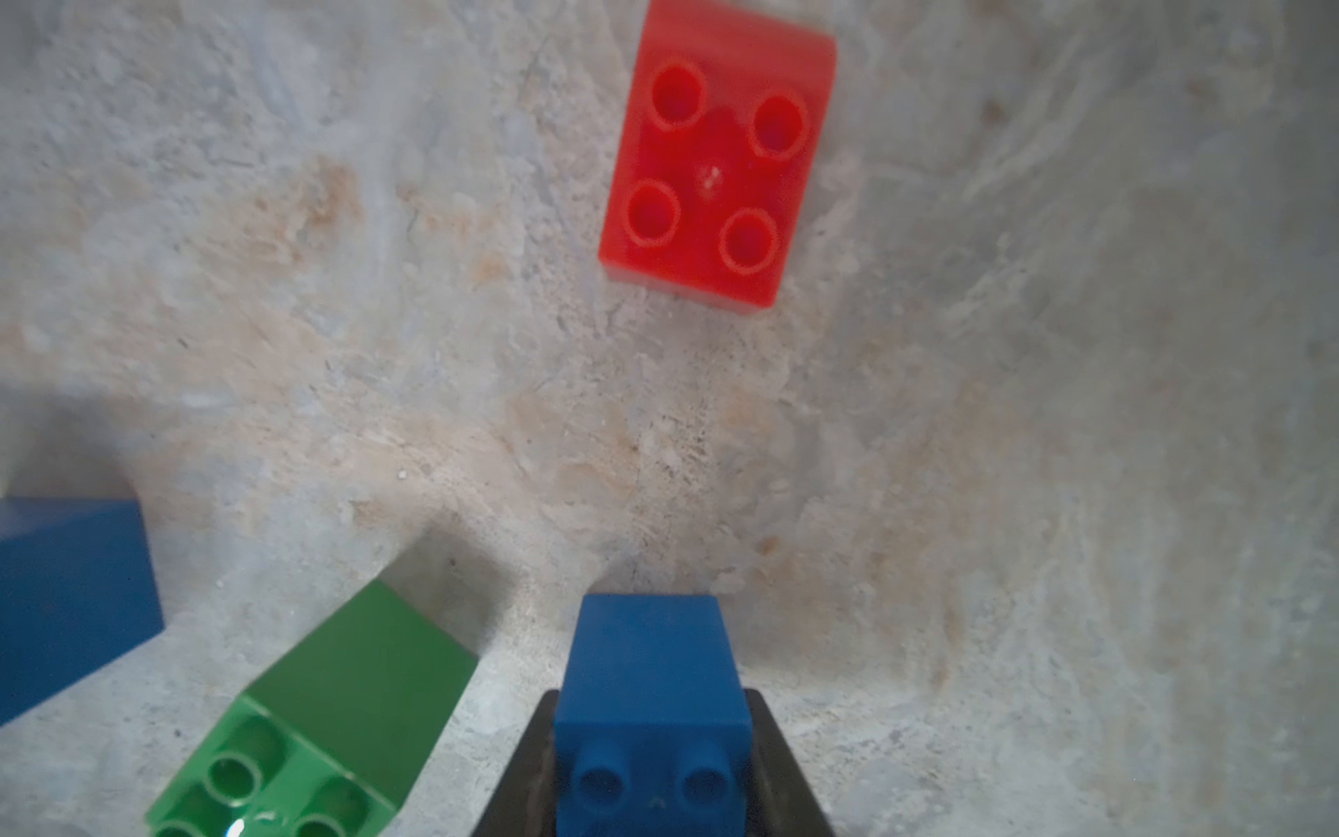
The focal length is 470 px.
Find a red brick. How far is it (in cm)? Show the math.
Location: (716, 158)
Edge pixels: (623, 127), (809, 175)
Span in the image = sqrt((809 - 623)^2 + (175 - 127)^2) = 192 px
Real span ≈ 3.2 cm
Distance = focal length * real span / span in the image = 470 * 3.2 / 192 = 7.8 cm
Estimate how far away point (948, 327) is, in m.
0.102
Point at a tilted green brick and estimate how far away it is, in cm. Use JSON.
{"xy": [339, 716], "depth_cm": 8.7}
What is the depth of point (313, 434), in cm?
10.5
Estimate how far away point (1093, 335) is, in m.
0.102
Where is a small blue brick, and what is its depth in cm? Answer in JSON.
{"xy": [653, 674], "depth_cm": 8.3}
